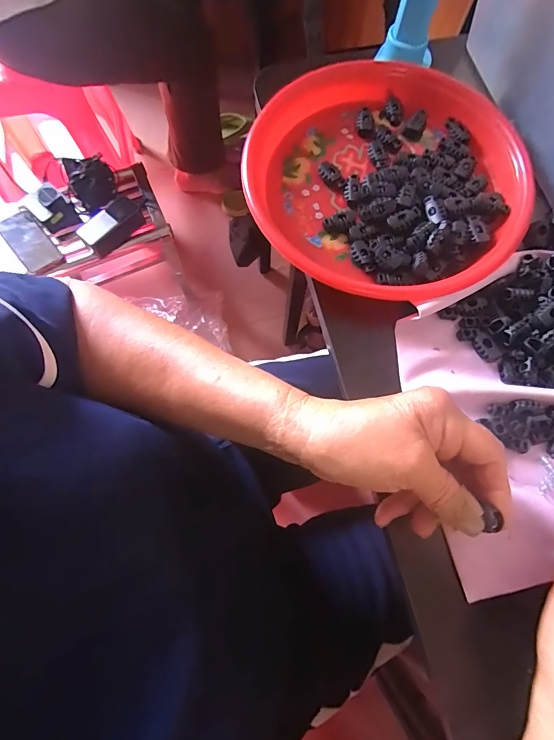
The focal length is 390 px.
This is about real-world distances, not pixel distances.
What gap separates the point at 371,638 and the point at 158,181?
1.270 metres

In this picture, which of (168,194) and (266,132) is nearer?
(266,132)

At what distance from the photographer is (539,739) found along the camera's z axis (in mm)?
193

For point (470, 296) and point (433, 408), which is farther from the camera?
point (470, 296)

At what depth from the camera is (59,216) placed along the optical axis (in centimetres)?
82.1

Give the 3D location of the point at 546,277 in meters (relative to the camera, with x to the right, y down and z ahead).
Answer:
(0.208, -0.072, 0.306)

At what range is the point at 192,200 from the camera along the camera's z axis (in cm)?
124.3

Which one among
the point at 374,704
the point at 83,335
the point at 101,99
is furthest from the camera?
the point at 101,99

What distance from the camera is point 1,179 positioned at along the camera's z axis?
891 millimetres

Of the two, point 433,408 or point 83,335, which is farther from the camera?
point 83,335

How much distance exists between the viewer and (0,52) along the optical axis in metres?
0.720

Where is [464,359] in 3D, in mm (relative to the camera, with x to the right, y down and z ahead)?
(147, -8, 309)

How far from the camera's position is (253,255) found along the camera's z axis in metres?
0.947

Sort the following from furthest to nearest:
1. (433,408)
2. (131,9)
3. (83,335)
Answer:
(131,9), (83,335), (433,408)

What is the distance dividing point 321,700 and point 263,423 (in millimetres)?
331

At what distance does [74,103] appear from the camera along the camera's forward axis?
85.6 centimetres

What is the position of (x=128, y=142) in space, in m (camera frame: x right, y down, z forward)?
(-0.481, -0.736, 1.281)

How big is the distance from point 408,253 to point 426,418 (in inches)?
6.41

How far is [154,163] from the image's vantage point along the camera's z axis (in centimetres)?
130.1

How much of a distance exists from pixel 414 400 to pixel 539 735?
0.564 feet

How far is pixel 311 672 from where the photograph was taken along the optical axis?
0.386m

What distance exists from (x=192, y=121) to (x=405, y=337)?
99.2cm

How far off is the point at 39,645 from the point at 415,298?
0.399 meters
